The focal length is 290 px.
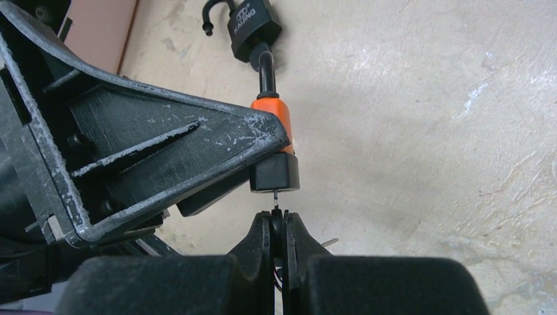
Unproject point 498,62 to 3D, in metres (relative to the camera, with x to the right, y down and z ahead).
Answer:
(0.145, -0.067, 0.190)

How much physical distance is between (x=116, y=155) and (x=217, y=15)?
0.306 metres

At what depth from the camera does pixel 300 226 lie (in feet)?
0.371

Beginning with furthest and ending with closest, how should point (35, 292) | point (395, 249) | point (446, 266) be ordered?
1. point (35, 292)
2. point (395, 249)
3. point (446, 266)

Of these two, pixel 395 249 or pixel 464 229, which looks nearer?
pixel 464 229

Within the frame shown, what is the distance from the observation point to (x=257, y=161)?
121 mm

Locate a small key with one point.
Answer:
(276, 199)

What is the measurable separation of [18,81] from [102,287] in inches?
4.52

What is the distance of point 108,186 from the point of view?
0.114 metres

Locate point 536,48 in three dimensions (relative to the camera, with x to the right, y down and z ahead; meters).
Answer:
(0.161, -0.072, 0.180)

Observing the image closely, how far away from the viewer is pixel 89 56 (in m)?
0.426

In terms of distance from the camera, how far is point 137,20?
461 mm

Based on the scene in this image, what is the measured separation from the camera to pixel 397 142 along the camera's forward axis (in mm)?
222

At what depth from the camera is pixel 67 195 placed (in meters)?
0.098

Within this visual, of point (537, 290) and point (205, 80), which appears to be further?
point (205, 80)

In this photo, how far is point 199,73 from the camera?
1.186 ft

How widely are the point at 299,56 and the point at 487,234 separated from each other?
0.213 metres

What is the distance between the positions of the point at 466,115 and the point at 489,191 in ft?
0.179

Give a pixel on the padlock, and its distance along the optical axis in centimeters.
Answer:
(275, 114), 11.8 centimeters
